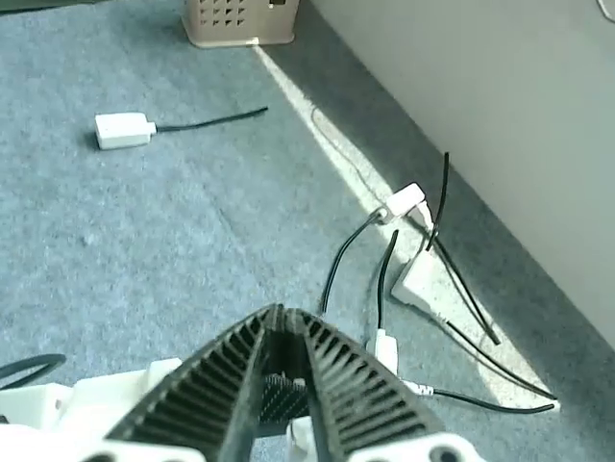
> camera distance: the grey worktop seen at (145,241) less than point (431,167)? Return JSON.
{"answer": true}
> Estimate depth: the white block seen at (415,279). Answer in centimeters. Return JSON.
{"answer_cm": 41.1}
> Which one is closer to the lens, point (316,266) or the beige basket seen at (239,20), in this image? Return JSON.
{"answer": "point (316,266)"}
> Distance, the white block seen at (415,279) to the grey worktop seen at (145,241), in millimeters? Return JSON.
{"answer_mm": 253}
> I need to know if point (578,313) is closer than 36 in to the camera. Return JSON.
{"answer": true}
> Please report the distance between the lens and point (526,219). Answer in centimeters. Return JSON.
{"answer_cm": 48.5}
